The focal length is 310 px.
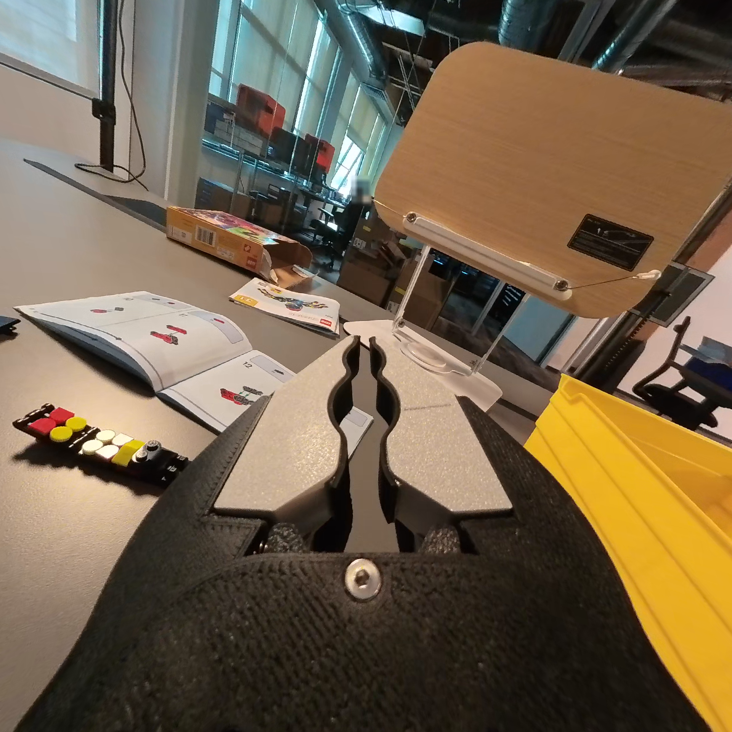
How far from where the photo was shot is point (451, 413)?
0.293 feet

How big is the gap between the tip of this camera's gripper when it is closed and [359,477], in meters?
0.11

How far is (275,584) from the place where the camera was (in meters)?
0.05

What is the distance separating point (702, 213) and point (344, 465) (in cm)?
45.3

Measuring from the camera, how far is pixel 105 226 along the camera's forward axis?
1.370 feet

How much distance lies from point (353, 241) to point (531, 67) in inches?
150.69

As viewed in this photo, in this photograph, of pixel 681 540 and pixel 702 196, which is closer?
pixel 681 540

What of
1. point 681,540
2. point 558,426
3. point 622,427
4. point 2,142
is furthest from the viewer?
point 2,142

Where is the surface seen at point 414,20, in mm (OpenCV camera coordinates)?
(533, -3767, 3343)

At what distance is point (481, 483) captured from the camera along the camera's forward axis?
70 millimetres

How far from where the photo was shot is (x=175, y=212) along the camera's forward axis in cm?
45.5

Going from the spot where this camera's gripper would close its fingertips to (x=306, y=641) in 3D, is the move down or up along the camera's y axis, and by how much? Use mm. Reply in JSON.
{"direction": "down", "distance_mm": 53}

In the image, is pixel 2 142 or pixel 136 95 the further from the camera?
pixel 136 95

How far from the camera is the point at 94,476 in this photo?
0.15 metres

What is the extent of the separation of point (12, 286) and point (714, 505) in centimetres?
64.4

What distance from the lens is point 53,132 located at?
2.30 meters

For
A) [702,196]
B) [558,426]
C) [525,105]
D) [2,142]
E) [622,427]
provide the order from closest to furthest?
[558,426]
[622,427]
[702,196]
[525,105]
[2,142]

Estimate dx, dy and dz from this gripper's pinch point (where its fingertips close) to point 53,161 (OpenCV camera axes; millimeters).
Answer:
(-591, -374, 429)

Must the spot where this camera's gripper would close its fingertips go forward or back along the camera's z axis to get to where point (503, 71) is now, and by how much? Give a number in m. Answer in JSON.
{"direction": "forward", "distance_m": 0.210}

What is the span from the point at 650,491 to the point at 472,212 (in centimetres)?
33.3

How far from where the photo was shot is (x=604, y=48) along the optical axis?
2.33 m

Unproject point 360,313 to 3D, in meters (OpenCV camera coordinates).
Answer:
(-0.009, -0.090, 0.529)

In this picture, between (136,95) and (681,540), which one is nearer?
(681,540)

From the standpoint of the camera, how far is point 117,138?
105.63 inches

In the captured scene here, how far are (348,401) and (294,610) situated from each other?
66 mm

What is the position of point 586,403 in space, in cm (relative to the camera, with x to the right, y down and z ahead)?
(16.4, 2.8, 22.7)

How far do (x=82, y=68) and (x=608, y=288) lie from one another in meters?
3.87
